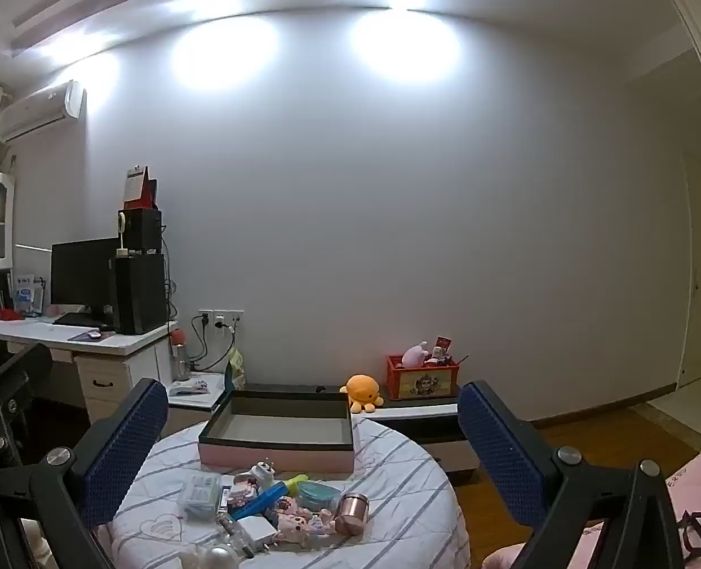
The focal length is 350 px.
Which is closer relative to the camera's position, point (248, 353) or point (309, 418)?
point (309, 418)

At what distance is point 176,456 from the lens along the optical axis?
0.535m

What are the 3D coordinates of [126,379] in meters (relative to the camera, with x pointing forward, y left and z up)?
(1.147, 0.887, -0.388)

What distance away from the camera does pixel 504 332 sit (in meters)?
1.786

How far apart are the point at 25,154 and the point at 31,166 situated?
158 mm

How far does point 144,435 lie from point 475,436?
0.114 metres

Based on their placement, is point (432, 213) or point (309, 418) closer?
point (309, 418)

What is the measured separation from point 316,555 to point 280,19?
2282 mm

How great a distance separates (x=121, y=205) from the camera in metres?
1.606

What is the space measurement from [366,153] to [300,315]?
881mm

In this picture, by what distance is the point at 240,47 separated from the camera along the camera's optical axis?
157.1 centimetres

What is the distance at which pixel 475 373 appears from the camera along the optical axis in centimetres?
179.2

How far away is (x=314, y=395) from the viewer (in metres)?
0.766

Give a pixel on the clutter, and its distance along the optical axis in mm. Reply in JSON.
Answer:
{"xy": [259, 506], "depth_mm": 403}

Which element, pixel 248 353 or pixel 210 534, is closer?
pixel 210 534

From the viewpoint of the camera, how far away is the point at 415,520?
413 millimetres

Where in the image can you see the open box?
[278, 439]

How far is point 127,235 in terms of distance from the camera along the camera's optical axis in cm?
134.4

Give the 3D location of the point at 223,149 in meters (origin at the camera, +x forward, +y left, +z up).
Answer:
(1.616, 0.642, 0.701)
